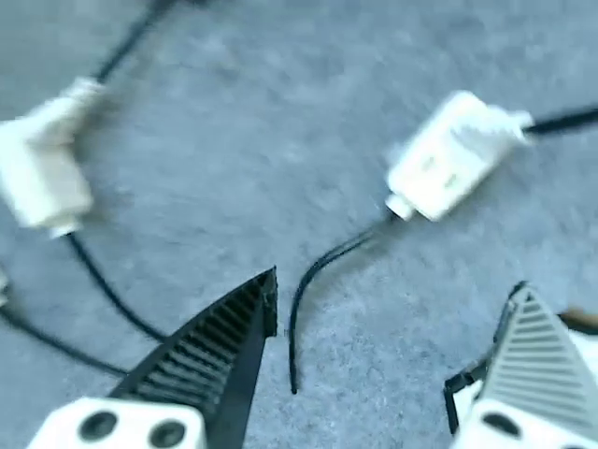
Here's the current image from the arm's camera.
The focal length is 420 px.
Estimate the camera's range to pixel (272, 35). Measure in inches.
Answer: 7.4 inches
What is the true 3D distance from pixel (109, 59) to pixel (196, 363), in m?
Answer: 0.171 meters
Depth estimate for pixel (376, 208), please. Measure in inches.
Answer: 7.9 inches
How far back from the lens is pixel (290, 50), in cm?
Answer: 18.9 centimeters
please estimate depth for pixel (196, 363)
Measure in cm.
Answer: 9.1 centimeters
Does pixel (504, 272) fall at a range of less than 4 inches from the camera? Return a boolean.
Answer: false
